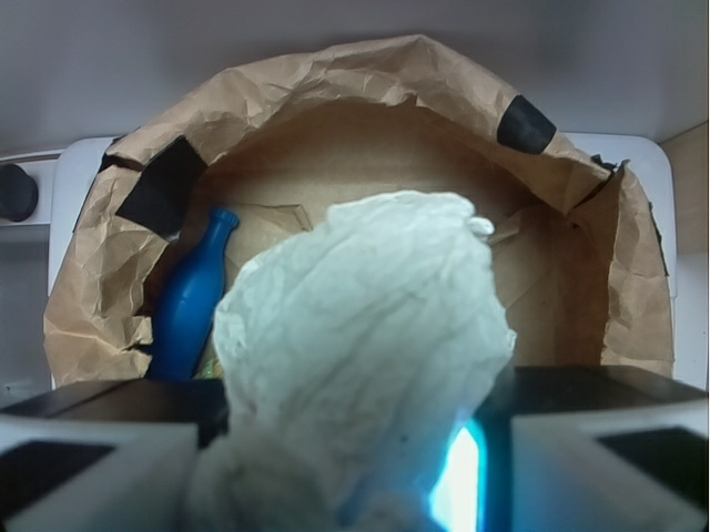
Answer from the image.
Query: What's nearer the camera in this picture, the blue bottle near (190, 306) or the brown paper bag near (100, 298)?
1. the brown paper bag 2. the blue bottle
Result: 1
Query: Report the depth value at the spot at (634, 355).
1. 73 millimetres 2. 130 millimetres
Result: 2
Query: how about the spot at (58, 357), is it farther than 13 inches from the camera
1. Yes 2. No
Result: 2
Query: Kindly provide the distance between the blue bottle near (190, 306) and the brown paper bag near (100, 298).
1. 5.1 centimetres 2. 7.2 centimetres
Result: 2
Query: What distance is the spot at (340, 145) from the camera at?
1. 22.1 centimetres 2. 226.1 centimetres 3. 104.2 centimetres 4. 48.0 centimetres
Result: 1
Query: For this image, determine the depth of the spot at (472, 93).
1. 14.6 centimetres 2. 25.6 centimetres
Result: 1
